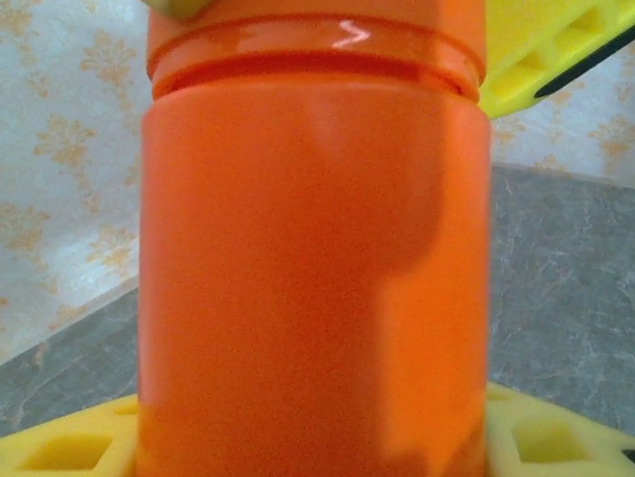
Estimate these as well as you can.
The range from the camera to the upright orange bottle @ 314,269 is 2 in.
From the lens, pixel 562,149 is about 24 in away.
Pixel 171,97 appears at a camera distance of 2 in.
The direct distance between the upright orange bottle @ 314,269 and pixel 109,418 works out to 2 in.
